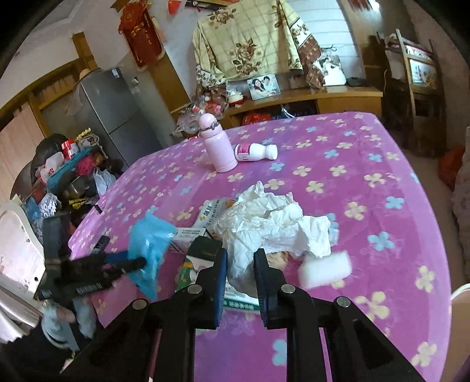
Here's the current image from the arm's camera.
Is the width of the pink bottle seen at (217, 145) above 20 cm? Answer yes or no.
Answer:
No.
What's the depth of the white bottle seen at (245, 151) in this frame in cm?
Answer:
46.5 cm.
